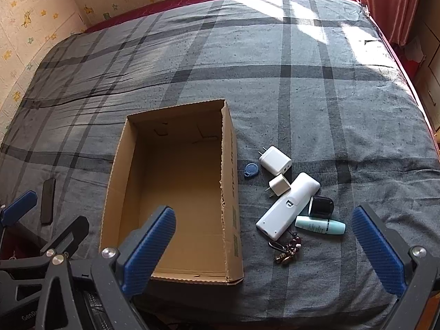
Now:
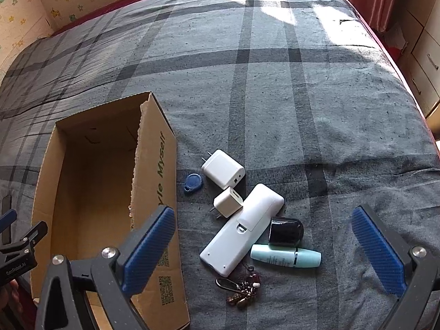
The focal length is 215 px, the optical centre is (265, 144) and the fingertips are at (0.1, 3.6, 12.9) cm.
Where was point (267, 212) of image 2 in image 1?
[308, 193]
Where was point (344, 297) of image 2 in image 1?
[361, 259]
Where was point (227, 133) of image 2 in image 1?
[277, 133]
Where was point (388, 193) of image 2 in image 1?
[395, 184]
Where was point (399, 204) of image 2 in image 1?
[403, 193]
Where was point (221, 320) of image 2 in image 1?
[268, 275]
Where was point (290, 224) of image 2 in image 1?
[325, 201]
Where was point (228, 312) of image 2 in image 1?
[274, 269]
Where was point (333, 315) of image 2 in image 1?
[352, 272]
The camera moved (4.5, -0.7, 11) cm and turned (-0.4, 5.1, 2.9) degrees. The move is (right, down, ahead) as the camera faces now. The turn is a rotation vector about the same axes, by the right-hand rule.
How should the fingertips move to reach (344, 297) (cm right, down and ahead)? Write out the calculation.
Match in image 1: (361, 259)
Lens distortion: too large to triangulate
Depth by eye ≈ 20.6 cm
Right of the camera ≈ 10.0 cm
Down from the camera ≈ 19.4 cm
Offset = (right, down, depth) - fingertips = (10.0, 19.4, 20.6) - (0.1, 3.6, 12.9) = (9.9, 15.8, 7.7) cm
Between the fingers? no
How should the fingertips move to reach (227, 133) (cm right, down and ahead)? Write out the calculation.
Match in image 1: (277, 133)
Lens distortion: small
Without the rotation = (277, 133) rotated by (0.4, -5.1, -2.9) degrees = (257, 131)
Shift in x = 257 - 227 = 30 px
Pixels from centre = 257 - 265 = -8 px
Depth = (focal length × move right - pixels from centre × move ahead) / shift = (215 × 4.5 - (-8) × 11) / 30 = (967.5 - (-88)) / 30 = 1055.5 / 30 = 35.2 cm
Right of the camera ≈ -6.4 cm
Down from the camera ≈ -1.9 cm
Offset = (right, down, depth) - fingertips = (-6.4, -1.9, 35.2) - (0.1, 3.6, 12.9) = (-6.5, -5.5, 22.3) cm
Between the fingers? no
